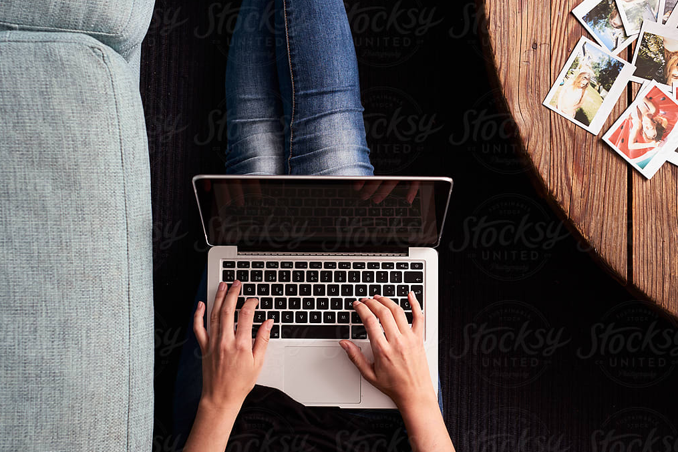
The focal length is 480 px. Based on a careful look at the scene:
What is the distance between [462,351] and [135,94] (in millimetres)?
1000

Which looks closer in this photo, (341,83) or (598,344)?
(341,83)

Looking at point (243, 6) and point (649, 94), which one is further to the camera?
point (243, 6)

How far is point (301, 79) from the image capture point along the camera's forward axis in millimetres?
1038

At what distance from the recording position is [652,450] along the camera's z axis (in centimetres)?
125

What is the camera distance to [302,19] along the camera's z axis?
104 centimetres

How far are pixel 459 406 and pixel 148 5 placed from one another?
116cm

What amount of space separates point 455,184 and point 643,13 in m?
0.58

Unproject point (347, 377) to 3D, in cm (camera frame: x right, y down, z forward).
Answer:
(2, 30, 93)

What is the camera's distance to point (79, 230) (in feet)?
2.35

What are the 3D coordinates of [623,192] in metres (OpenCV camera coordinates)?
(0.49, -0.06, 0.82)

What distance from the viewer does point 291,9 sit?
104cm

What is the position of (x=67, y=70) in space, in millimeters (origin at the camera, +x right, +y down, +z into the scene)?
(-408, -234, 724)

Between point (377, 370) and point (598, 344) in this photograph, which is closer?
point (377, 370)

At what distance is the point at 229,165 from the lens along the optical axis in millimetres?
1100

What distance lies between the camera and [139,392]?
0.75 meters

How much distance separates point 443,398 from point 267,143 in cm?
80

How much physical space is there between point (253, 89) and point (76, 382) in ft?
2.29

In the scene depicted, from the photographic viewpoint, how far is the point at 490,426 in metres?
1.26

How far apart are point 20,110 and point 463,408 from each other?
1175 mm

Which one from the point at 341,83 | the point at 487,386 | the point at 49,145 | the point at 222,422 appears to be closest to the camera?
the point at 49,145

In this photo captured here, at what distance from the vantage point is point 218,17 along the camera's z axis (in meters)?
1.38

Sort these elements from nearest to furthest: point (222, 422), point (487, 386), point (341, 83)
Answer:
1. point (222, 422)
2. point (341, 83)
3. point (487, 386)
